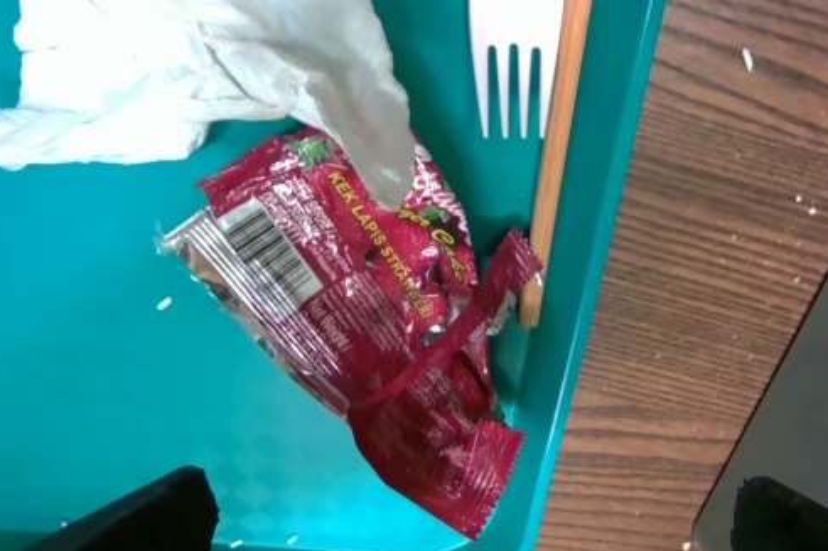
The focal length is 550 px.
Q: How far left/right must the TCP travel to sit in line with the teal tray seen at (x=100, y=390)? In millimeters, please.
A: Looks like 136 millimeters left.
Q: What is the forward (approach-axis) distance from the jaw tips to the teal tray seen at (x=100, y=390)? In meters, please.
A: 0.093 meters in the pointing direction.
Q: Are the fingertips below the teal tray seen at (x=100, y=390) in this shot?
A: Yes.
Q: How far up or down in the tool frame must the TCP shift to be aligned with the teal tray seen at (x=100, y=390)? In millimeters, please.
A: Move the gripper 43 millimeters down.
